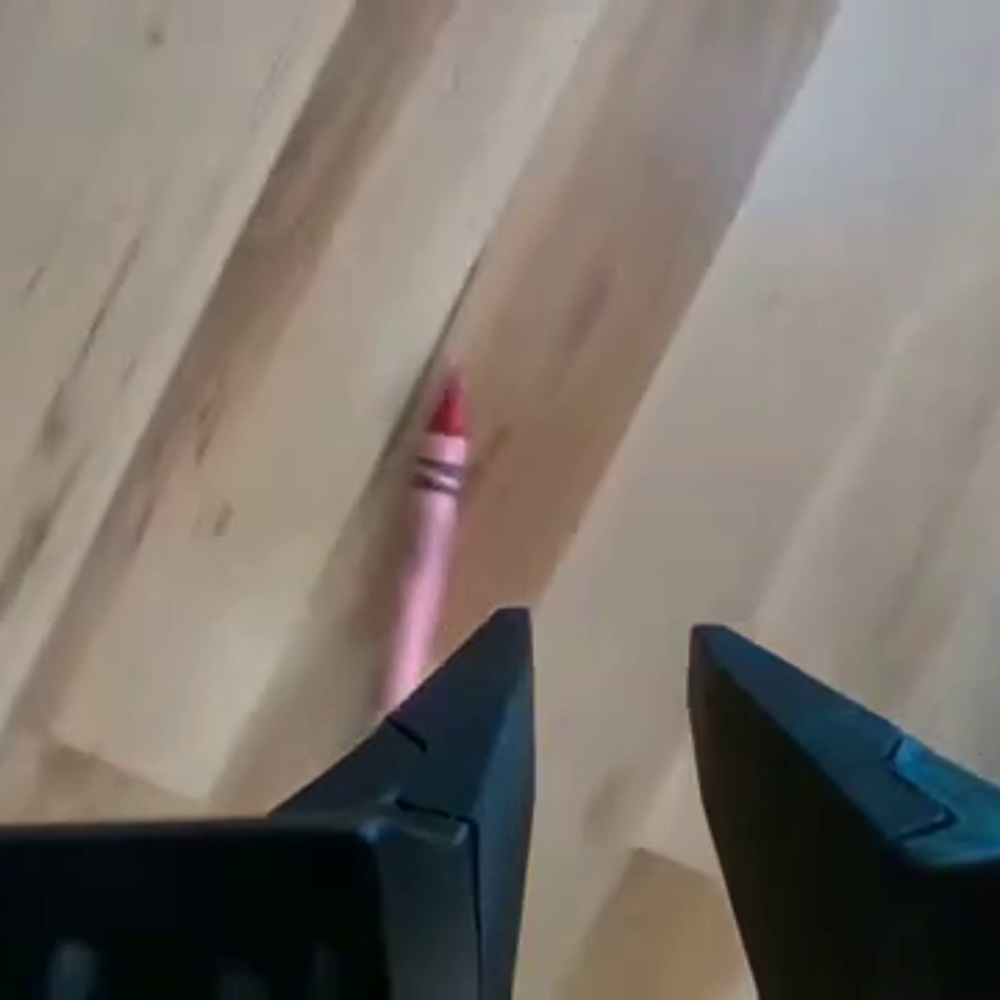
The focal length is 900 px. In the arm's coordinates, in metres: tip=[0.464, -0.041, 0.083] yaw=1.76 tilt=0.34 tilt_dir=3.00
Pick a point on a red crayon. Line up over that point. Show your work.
Red crayon: at (443, 443)
Where the gripper would land: (553, 569)
Error right in the picture ≈ -0.024 m
Error up in the picture ≈ 0.027 m
Picture right, in the arm's axes = (cos(yaw), sin(yaw)) = (cos(1.76), sin(1.76)) = (-0.188, 0.982)
Picture up, in the arm's axes = (-sin(yaw), cos(yaw)) = (-0.982, -0.188)
Move = error right × picture right + error up × picture up = -0.024 × (-0.188, 0.982) + 0.027 × (-0.982, -0.188) = (-0.022, -0.029) m
Goal = tip + move = (0.464, -0.041) + (-0.022, -0.029) = (0.442, -0.070) m
Distance to move = √((-0.022)² + (-0.029)²) = 0.036 m
Already lined up (within 0.02 m)? 0.036 ≥ 0.02, so no
